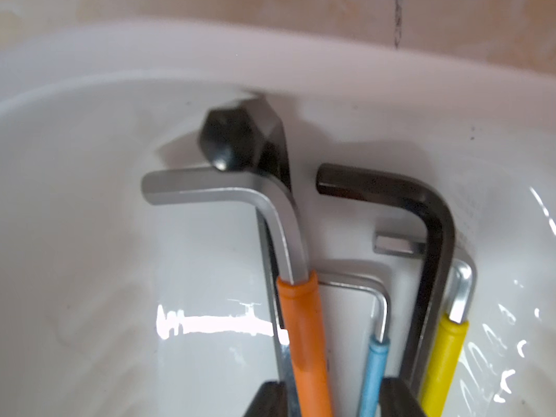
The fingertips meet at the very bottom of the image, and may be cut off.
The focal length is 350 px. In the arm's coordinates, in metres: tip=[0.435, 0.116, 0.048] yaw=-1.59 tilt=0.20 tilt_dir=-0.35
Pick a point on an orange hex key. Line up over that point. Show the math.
Orange hex key: pixel (305, 334)
Where the gripper would land: (325, 373)
Offset right in the picture ≈ -0.005 m
Offset up in the picture ≈ 0.014 m
Picture right, in the arm's axes = (cos(yaw), sin(yaw)) = (cos(-1.59), sin(-1.59)) = (-0.019, -1.000)
Picture up, in the arm's axes = (-sin(yaw), cos(yaw)) = (1.000, -0.019)
Move = offset right × picture right + offset up × picture up = -0.005 × (-0.019, -1.000) + 0.014 × (1.000, -0.019) = (0.014, 0.005) m
New position = tip + move = (0.435, 0.116) + (0.014, 0.005) = (0.449, 0.121) m
Distance to move = √(0.014² + 0.005²) = 0.015 m
Lined up before moving (within 0.02 m)? 0.015 < 0.02, so yes
